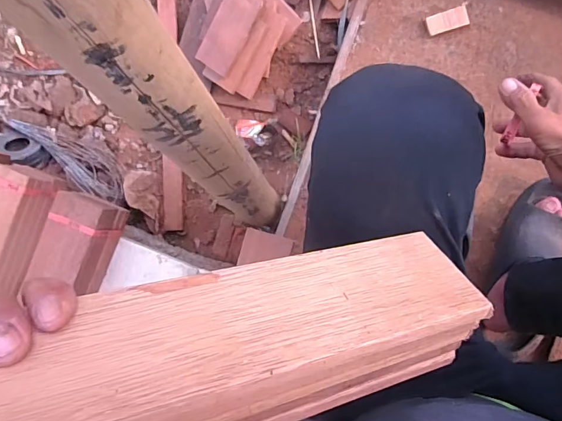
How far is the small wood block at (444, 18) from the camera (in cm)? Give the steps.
Edge pixels: (426, 29), (468, 14)
Actual size: about 7.2 cm
Size in the image = sqrt((468 - 426)^2 + (29 - 14)^2) = 45 px
Focal length: about 420 px
Depth = focal length * actual size / size in the image = 420 * 7.2 / 45 = 67.2 cm
